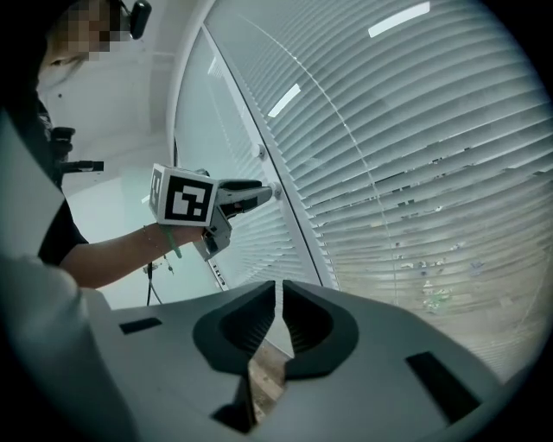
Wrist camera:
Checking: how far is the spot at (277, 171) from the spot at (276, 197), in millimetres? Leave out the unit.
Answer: 60
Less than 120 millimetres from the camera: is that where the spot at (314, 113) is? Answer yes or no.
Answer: no
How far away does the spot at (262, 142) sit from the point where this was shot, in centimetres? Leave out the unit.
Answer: 28.1
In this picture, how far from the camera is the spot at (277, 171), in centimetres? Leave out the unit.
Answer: 28.6
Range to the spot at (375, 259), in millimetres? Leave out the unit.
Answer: 199
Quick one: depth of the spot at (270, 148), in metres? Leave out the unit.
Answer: 0.281
